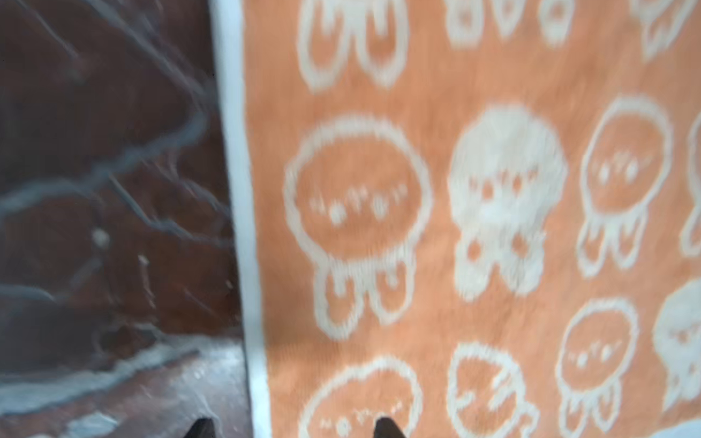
Please tell me whether the cloth located at 506,194 or the surface at 588,313 is farther from the camera. Answer in a sentence.
I'd go with the surface at 588,313.
Could you estimate how far the surface at 153,425 is from the camera? [millimetres] Tell me briefly.
Roughly 109 mm from the viewpoint.
The surface at 404,109 nearer to the lens than the surface at 242,142? Yes or no?
No.
In terms of distance from the camera, does the surface at 118,80 exceed the surface at 610,294? Yes or no?
No.
Now find how far the cloth located at 506,194 is from the surface at 610,294. [millimetres] Tell me briefly.
Best guess: 77 mm.
